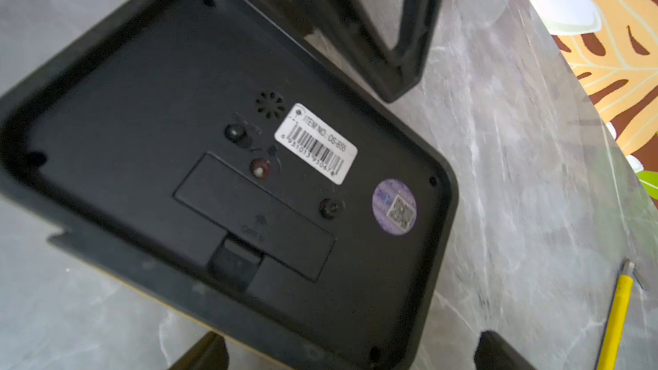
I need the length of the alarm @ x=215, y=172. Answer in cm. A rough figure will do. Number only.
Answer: 15
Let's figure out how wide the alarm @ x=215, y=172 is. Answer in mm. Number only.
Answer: 101
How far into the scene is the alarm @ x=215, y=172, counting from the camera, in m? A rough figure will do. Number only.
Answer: 0.10
